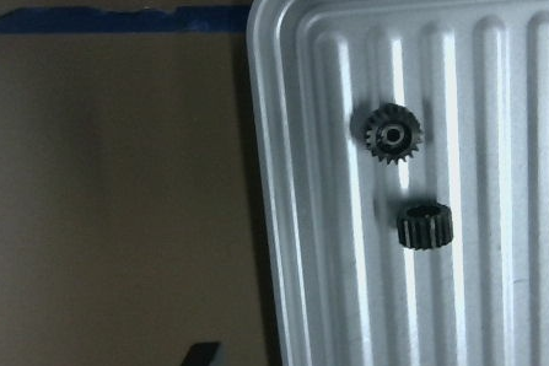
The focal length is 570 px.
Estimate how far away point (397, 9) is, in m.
0.215
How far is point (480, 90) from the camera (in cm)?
22.0
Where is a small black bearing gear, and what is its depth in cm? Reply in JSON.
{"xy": [393, 132], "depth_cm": 21.6}
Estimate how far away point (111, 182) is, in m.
0.233
